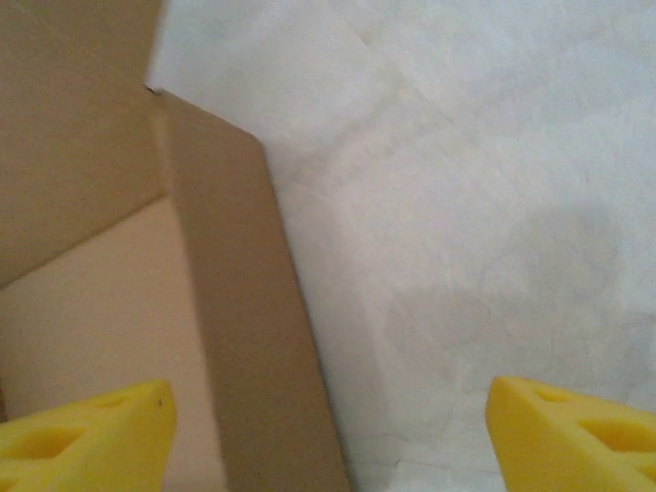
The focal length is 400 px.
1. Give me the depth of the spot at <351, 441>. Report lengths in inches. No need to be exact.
6
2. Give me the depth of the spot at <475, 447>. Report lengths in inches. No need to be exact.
5
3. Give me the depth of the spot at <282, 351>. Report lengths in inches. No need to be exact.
5
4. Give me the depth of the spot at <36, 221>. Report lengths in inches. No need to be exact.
8
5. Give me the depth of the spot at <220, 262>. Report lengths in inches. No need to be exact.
5
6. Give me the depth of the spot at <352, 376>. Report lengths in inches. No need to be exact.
6
